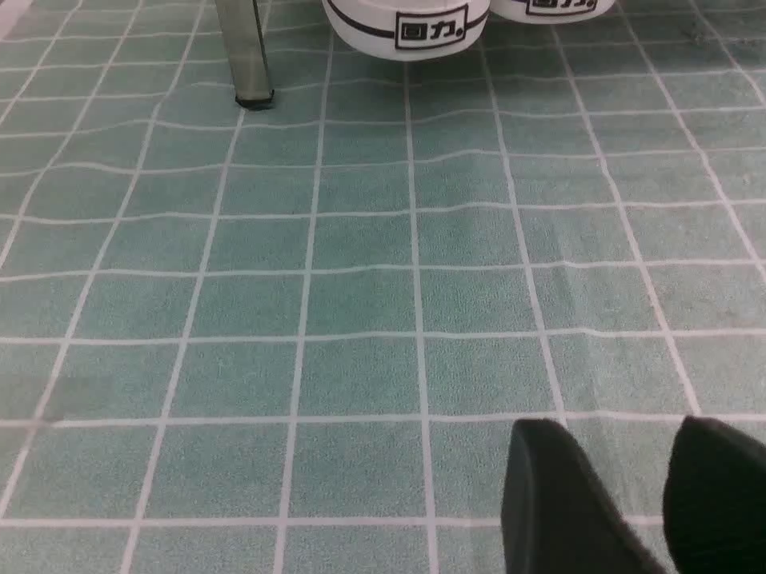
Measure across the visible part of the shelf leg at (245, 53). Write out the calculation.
Real size ≈ 2.2 cm
Endpoints: (227, 57), (265, 49)
Size in the image = √((265 - 227)² + (57 - 49)²) = 39 px
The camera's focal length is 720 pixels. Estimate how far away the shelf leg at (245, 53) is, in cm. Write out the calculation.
Distance = focal length × real size / size in the image = 720 × 2.2 / 39 = 40.6 cm
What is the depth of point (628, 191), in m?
0.340
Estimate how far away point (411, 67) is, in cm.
43.4
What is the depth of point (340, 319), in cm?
29.4
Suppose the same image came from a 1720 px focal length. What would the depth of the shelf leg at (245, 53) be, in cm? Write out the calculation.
Distance = focal length × real size / size in the image = 1720 × 2.2 / 39 = 97.0 cm
